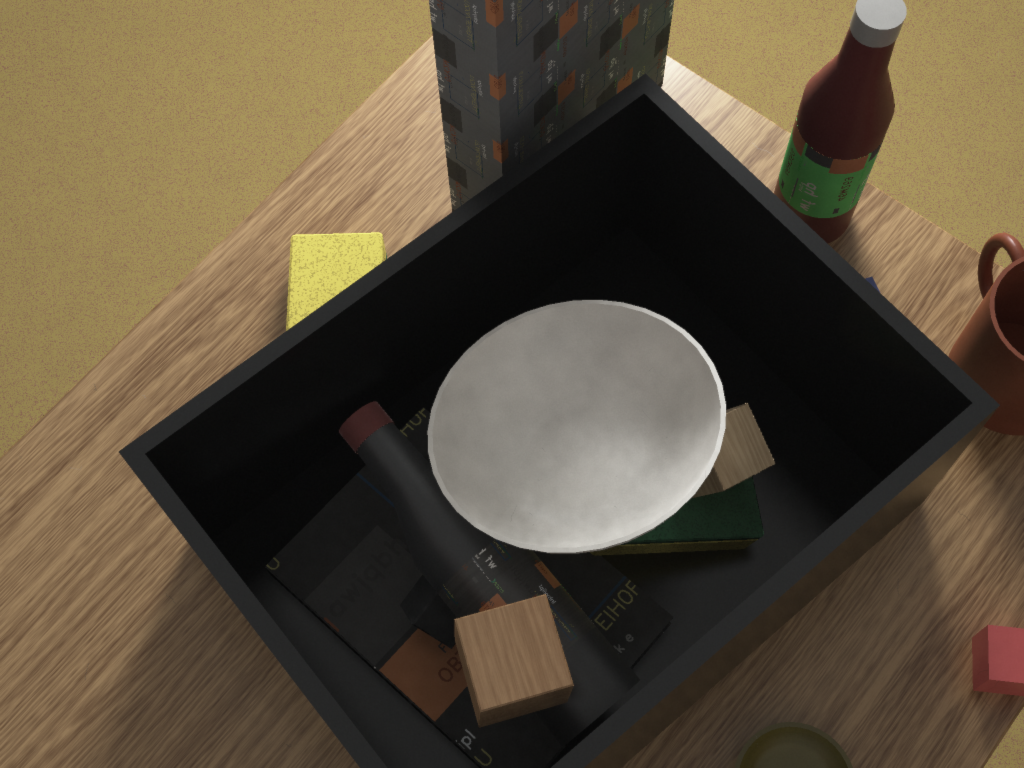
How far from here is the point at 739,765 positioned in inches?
33.46

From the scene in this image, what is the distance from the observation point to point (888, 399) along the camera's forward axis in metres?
0.857

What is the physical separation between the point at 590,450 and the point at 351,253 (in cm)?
25.4

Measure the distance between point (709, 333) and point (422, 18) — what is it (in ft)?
4.233

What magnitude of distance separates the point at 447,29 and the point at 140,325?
0.338 meters

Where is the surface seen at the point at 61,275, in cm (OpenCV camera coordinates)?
(-64.2, -15.5, 195.4)

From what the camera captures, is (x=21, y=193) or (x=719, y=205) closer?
(x=719, y=205)

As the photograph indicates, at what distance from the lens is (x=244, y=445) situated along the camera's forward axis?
33.60 inches

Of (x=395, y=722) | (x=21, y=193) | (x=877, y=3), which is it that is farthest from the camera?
(x=21, y=193)

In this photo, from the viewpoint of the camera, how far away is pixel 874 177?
199.6cm

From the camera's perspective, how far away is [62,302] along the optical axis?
1.936 metres

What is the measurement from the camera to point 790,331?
90.9 centimetres

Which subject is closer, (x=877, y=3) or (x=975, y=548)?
(x=877, y=3)

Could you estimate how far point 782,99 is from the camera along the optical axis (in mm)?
2053

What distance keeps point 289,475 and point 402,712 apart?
0.178m

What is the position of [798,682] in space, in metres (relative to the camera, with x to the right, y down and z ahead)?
(0.185, 0.193, 0.885)

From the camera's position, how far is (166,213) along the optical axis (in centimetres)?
199.2

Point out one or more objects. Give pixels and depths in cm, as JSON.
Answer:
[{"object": "block", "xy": [513, 660], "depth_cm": 72.6}, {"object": "bottle", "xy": [842, 122], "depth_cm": 88.0}]
